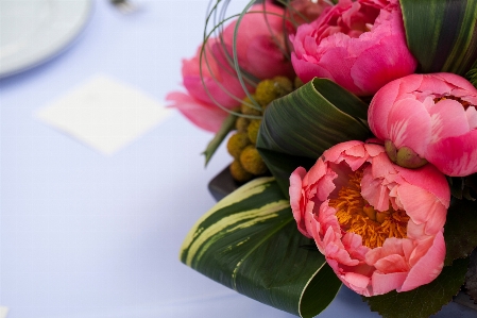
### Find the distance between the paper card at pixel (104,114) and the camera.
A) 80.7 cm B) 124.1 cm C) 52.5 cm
A

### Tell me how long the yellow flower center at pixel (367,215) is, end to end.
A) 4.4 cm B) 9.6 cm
A

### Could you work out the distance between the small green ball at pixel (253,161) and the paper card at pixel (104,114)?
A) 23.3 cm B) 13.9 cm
A

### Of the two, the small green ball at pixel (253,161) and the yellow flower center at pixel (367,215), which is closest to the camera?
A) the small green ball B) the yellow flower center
B

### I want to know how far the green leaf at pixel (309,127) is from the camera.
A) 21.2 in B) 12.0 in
A

